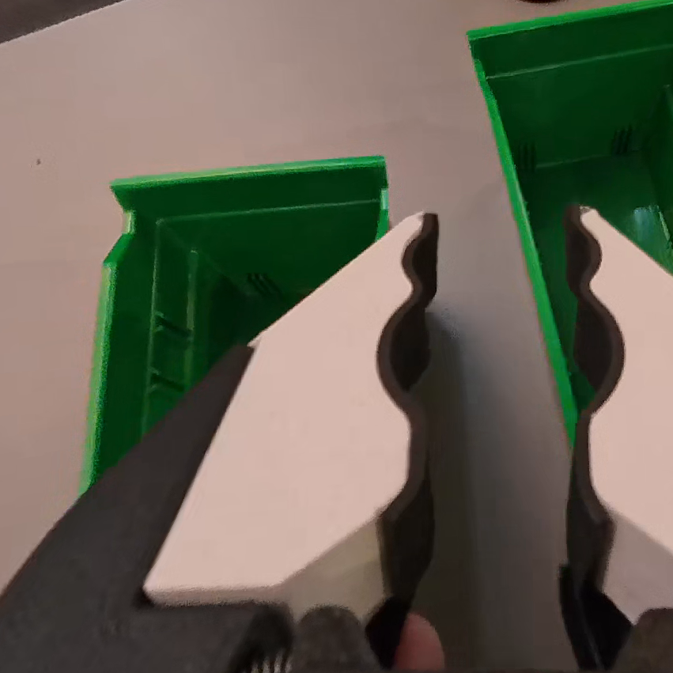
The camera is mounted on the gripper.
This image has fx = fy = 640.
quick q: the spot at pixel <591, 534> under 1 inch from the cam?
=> no
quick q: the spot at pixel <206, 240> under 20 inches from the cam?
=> yes
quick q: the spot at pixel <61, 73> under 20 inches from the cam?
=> yes
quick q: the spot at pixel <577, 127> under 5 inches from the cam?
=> no
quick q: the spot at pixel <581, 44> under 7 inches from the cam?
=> no
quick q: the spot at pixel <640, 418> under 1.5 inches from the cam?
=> no
